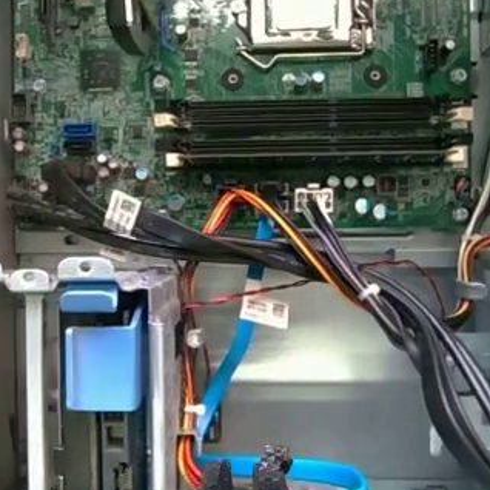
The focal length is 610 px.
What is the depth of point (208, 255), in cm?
26.9
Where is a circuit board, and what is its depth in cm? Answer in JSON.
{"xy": [301, 62], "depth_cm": 32.2}
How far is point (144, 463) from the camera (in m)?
0.201
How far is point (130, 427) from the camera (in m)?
0.195
